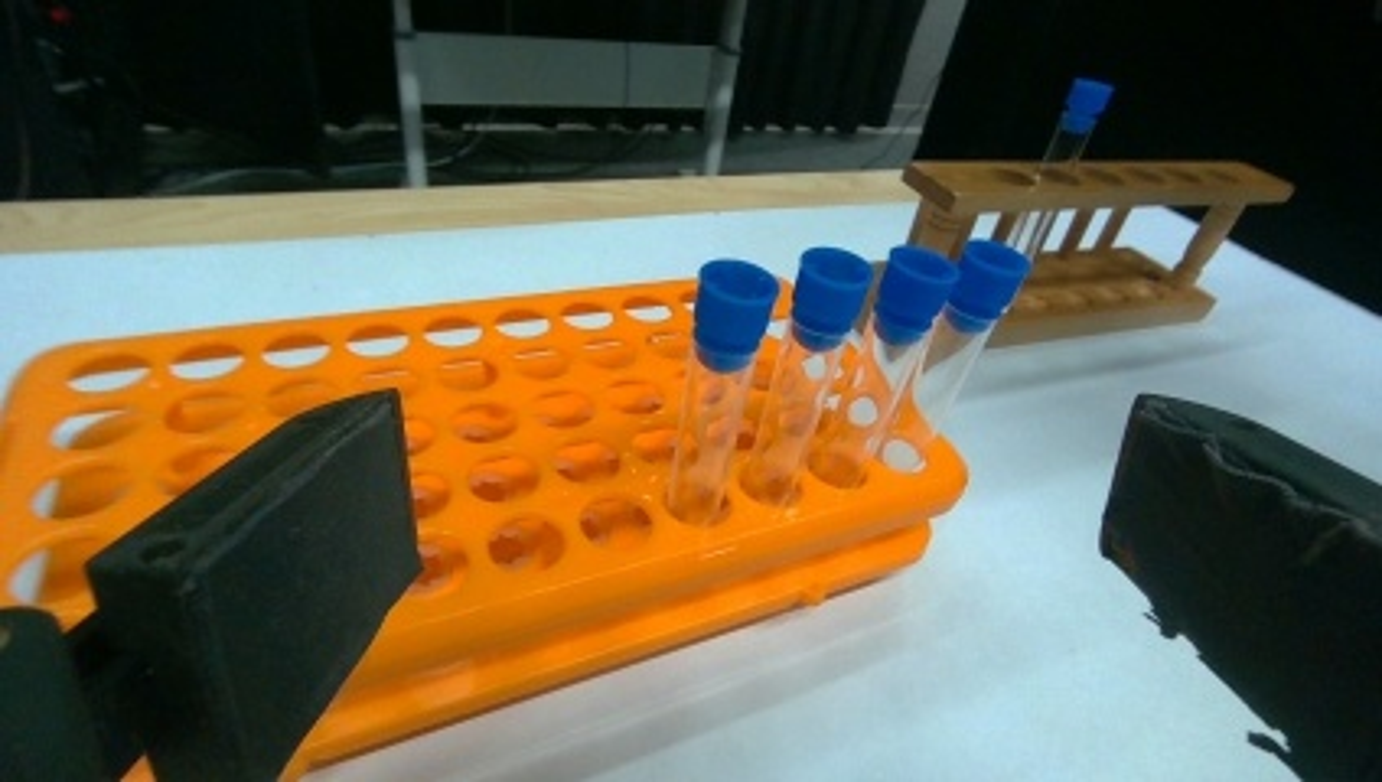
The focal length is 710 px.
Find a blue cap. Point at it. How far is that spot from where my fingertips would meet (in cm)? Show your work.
Where the fingertips would meet: pixel (751, 439), depth ≈ 11.4 cm
Blue cap: pixel (735, 294), depth ≈ 14.4 cm
Ahead = object depth − fingertip depth = 14.4 − 11.4 = 3.0 cm
Right of the fingertips ≈ -0.1 cm
Down from the fingertips ≈ -2.7 cm
Straight-line distance = √(ahead² + right² + down²) = √(3.0² + (-0.1)² + (-2.7)²) = 4.0 cm
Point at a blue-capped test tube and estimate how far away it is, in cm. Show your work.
Pixel: (917, 272)
Edges: (859, 358), (910, 379)
Size in pixels = √((910 − 859)² + (379 − 358)²) = 55 px
Physical size ≈ 1.4 cm
Depth = focal length × physical size ÷ size in pixels = 710 × 1.4 ÷ 55 = 18.1 cm
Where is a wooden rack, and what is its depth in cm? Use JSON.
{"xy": [1096, 291], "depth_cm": 40.3}
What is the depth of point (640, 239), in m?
0.400
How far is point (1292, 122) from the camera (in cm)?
92.1
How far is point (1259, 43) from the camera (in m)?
0.958
